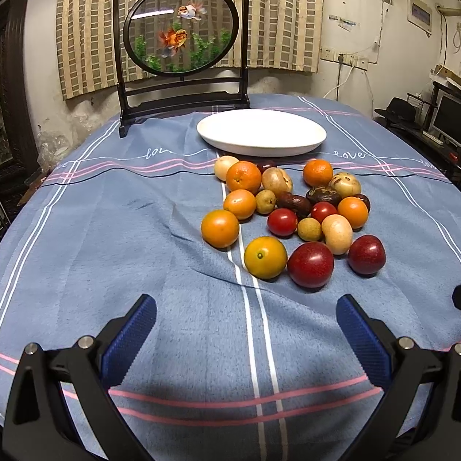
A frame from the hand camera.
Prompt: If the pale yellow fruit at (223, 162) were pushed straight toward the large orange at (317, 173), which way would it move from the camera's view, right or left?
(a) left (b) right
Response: b

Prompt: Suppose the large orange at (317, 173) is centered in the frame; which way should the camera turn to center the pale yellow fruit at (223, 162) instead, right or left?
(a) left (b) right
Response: a

